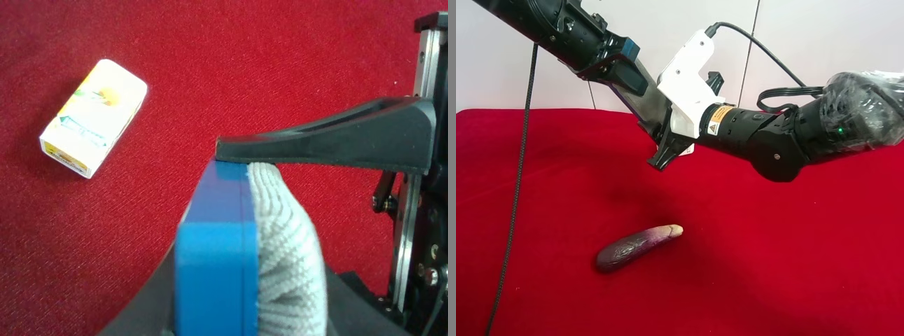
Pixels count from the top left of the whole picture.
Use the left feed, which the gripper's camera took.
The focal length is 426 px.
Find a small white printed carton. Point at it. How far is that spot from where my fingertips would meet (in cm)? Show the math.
Where the fingertips would meet: pixel (239, 268), depth ~ 12.0 cm
Small white printed carton: pixel (95, 116), depth ~ 30.9 cm
Ahead = object depth - fingertip depth = 30.9 - 12.0 = 18.9 cm
Right of the fingertips ~ -9.8 cm
Down from the fingertips ~ -6.6 cm
Total distance = sqrt(ahead**2 + right**2 + down**2) = sqrt(18.9**2 + (-9.8)**2 + (-6.6)**2) = 22.3 cm
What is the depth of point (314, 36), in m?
0.46
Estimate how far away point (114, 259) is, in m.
0.33
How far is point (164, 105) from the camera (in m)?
0.38
